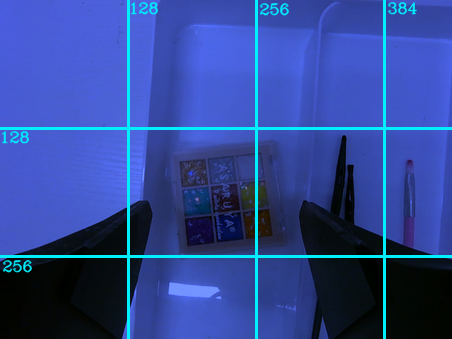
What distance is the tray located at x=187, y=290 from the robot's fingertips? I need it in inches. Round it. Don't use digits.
three inches

